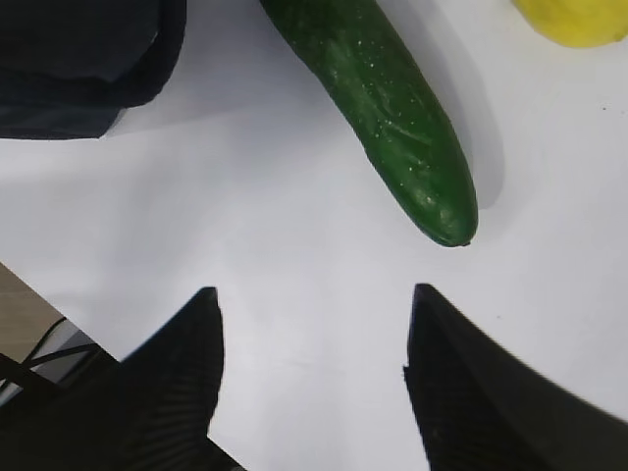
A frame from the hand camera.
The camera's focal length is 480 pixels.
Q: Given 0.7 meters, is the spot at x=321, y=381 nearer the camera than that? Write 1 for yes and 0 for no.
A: 1
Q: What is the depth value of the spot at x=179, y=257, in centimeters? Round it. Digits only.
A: 32
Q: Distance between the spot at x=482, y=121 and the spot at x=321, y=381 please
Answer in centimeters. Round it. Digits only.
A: 18
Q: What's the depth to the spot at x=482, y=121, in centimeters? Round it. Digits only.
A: 25
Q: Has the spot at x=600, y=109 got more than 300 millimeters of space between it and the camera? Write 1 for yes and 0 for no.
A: 0
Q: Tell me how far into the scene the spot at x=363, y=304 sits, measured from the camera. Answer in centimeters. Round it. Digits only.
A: 29
